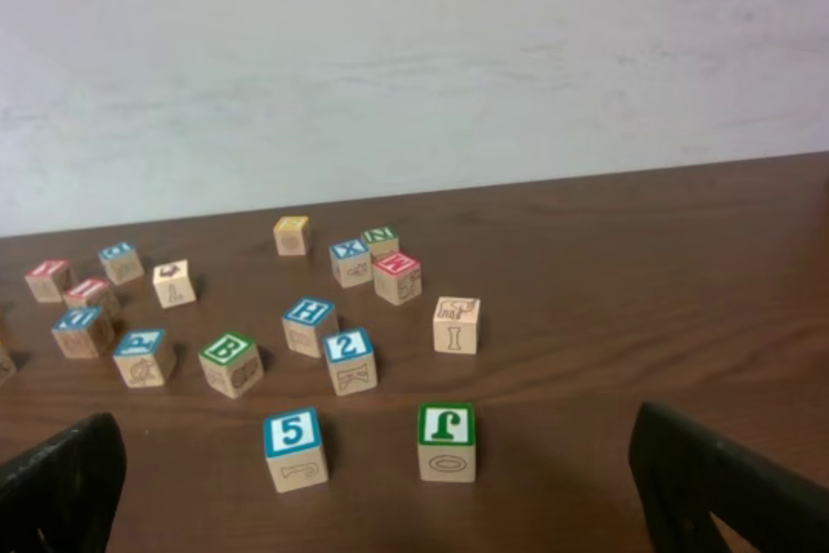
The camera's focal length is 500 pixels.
need width of the green block at [445, 420]
Give it in centimetres. -> 3.0
